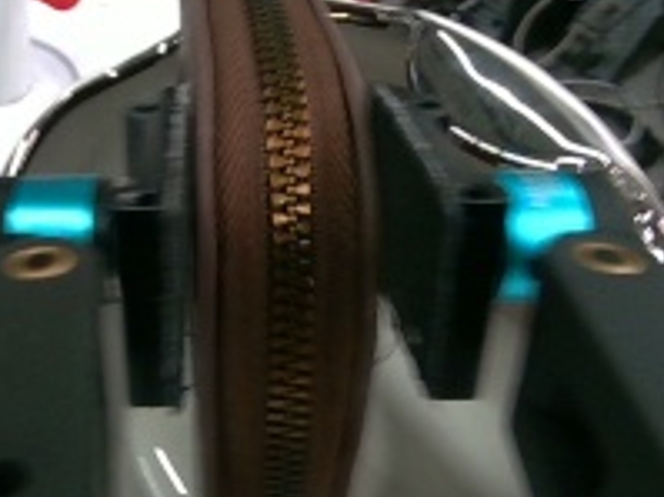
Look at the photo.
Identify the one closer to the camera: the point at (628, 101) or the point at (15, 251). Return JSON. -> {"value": "point at (15, 251)"}
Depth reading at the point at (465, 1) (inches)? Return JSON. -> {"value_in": 59.5}
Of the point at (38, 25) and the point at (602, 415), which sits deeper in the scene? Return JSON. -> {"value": "point at (38, 25)"}
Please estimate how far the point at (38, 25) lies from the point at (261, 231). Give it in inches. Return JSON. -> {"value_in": 9.3}
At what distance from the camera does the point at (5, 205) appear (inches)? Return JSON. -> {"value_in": 3.3}
